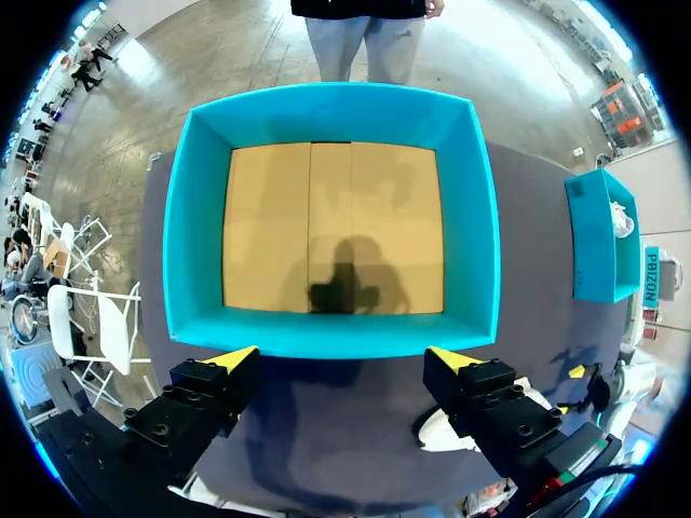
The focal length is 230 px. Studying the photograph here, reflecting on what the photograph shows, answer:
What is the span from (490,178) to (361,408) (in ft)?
1.305

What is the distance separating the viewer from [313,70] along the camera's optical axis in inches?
43.28

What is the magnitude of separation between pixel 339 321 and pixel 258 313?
0.122m

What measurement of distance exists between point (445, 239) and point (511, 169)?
0.792 feet

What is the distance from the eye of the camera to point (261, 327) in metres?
0.259

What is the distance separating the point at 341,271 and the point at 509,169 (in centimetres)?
39.6

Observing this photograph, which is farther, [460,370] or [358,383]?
[358,383]

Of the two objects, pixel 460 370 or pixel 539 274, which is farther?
pixel 539 274

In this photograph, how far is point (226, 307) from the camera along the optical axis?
0.334m

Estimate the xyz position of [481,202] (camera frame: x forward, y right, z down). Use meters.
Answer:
(0.223, 0.159, -0.072)

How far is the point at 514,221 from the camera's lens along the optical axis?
34.6 centimetres

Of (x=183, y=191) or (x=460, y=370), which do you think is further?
(x=183, y=191)

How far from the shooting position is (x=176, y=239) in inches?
8.59

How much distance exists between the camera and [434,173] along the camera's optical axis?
0.338 metres

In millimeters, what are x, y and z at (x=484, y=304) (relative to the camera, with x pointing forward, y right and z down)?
(222, 160, 46)

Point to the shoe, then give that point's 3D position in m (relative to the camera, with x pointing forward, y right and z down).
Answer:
(438, 433), at (0.301, 0.171, 0.303)

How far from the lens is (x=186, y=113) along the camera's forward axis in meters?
1.114

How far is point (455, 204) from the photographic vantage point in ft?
0.956
